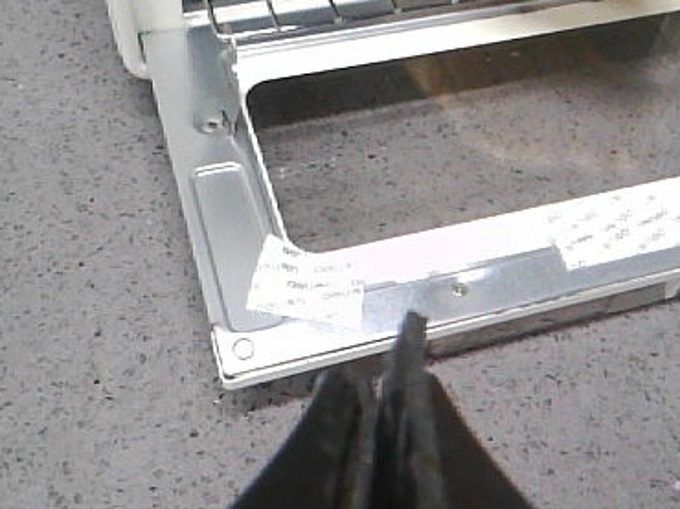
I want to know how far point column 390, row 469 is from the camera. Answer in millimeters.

109mm

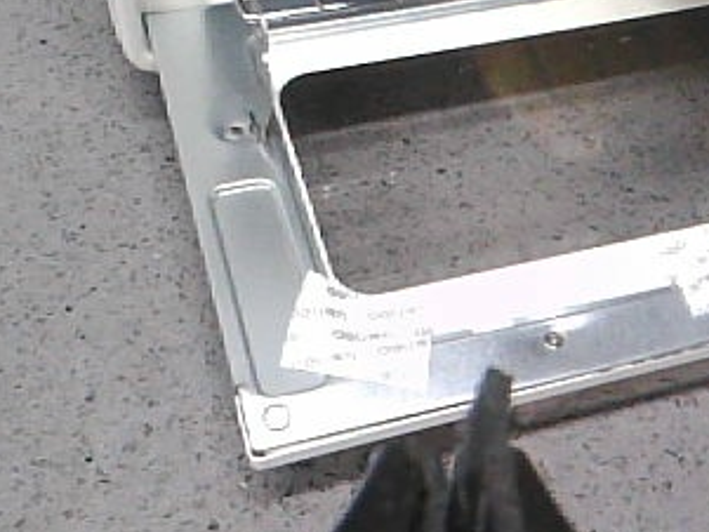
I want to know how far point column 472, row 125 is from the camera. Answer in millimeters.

399mm

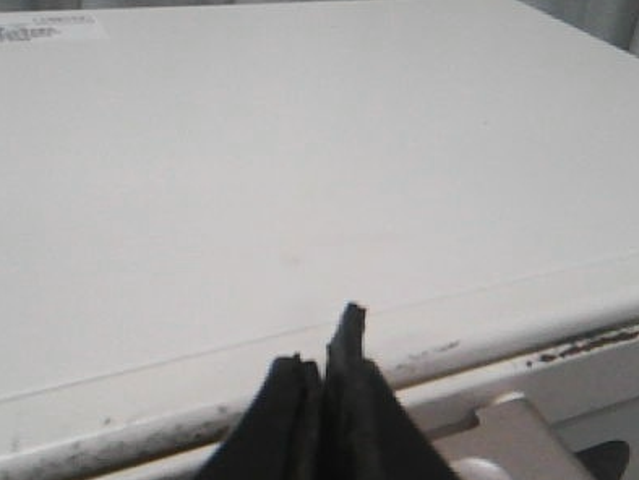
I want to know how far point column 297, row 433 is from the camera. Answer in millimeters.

98mm

